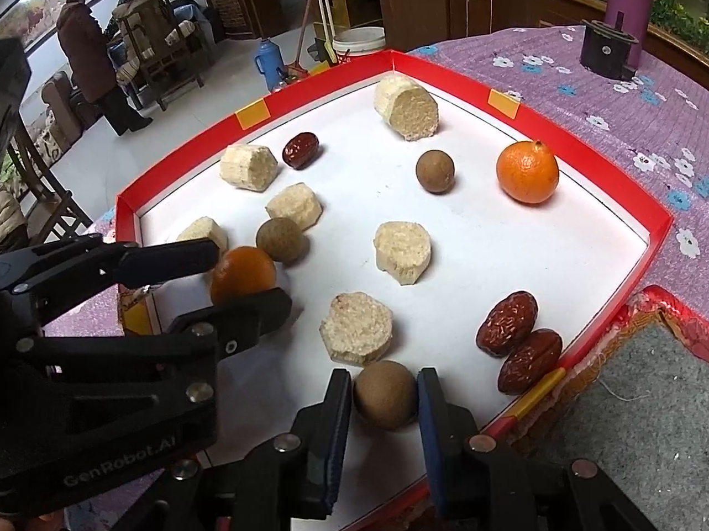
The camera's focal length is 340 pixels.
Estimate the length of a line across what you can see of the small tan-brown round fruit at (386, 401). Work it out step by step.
True size ≈ 2.5 cm
Opposite edges: (383, 360), (389, 430)
Size in pixels = sqrt((389 - 383)^2 + (430 - 360)^2) = 70 px
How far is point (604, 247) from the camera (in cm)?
15.5
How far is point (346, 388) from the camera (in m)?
0.11
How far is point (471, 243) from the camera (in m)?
0.16
